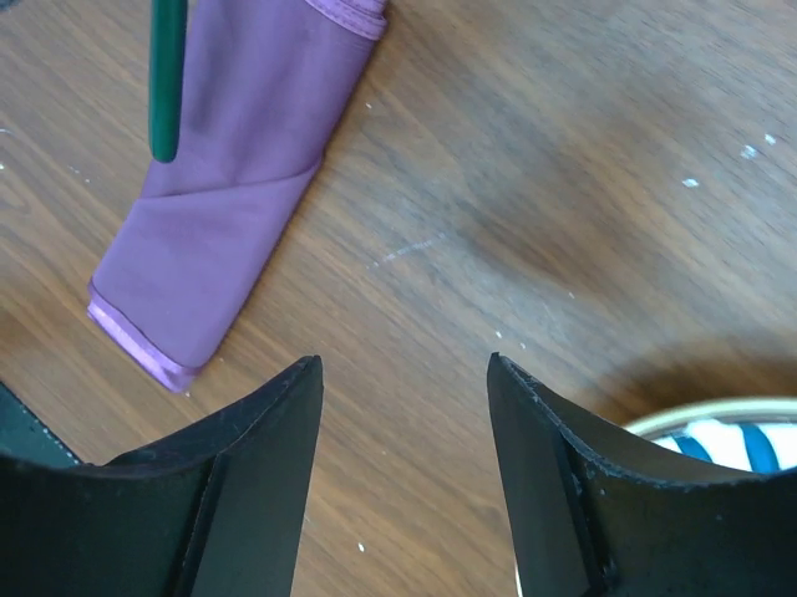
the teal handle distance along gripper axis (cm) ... 11.2
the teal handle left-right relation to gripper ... left
